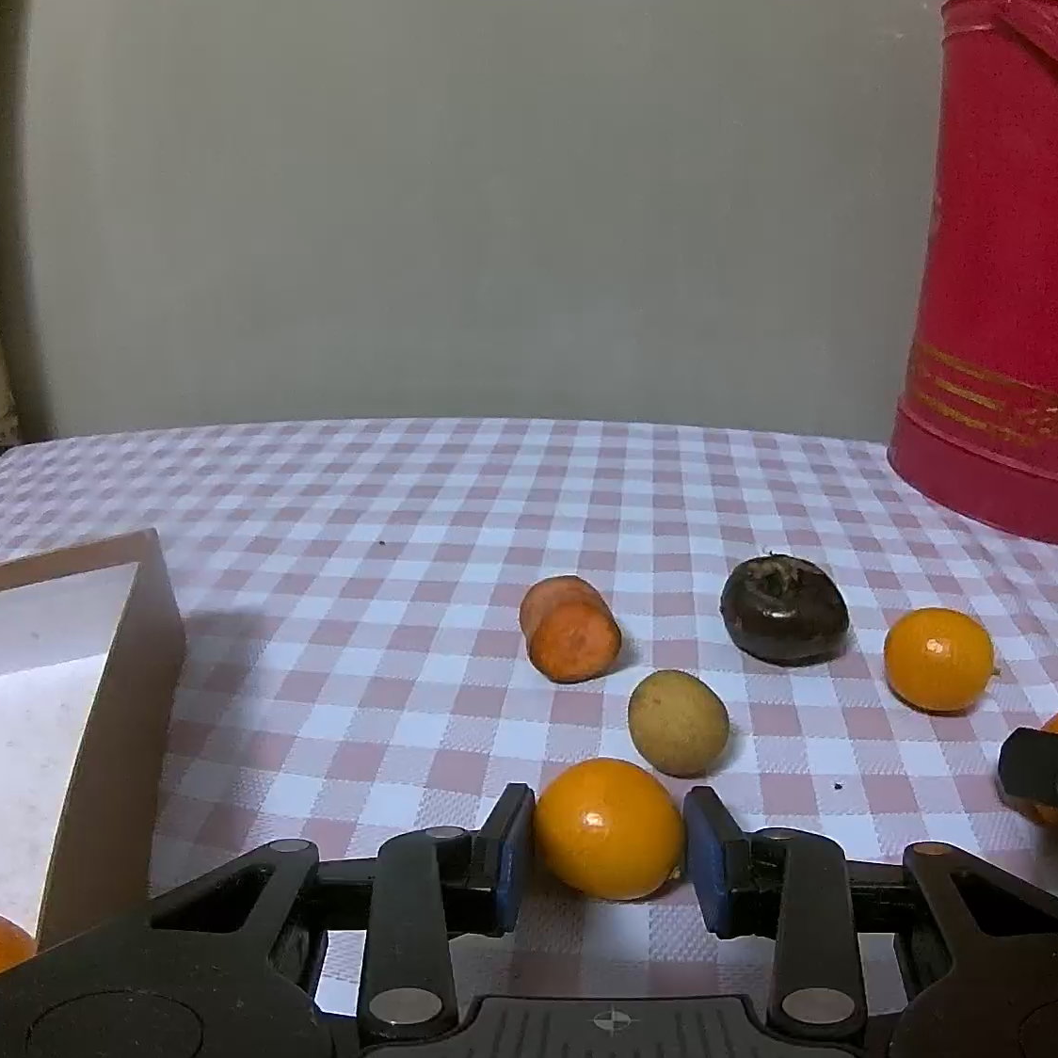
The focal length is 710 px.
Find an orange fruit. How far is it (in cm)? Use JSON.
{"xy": [610, 830], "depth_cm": 13.5}
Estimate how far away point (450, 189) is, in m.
0.37
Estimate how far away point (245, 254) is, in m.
0.40
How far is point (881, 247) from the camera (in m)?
0.37
